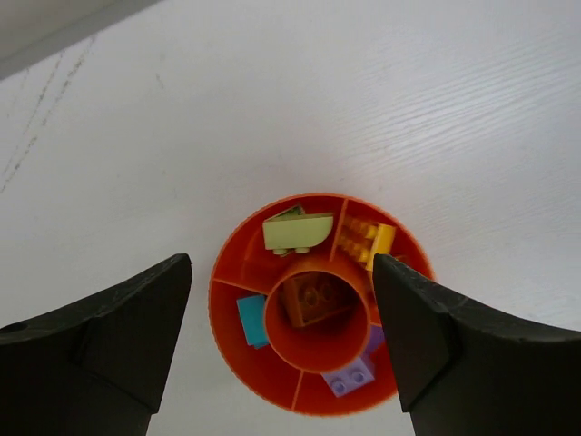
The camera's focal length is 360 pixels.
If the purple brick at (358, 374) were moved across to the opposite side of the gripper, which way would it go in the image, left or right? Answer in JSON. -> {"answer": "left"}
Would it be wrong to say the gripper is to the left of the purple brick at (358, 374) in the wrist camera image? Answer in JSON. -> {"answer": "no"}
